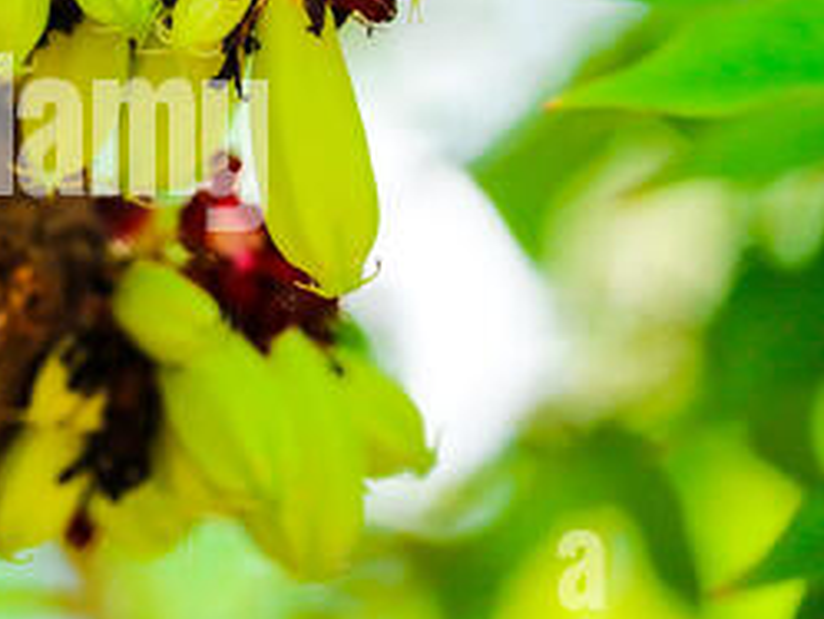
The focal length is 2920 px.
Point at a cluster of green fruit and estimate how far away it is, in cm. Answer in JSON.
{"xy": [203, 435], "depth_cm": 42.8}
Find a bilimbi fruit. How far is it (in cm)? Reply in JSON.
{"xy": [312, 143], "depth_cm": 36.3}
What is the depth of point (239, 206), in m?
0.44
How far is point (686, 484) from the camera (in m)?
0.58
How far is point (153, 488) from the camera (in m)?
0.45
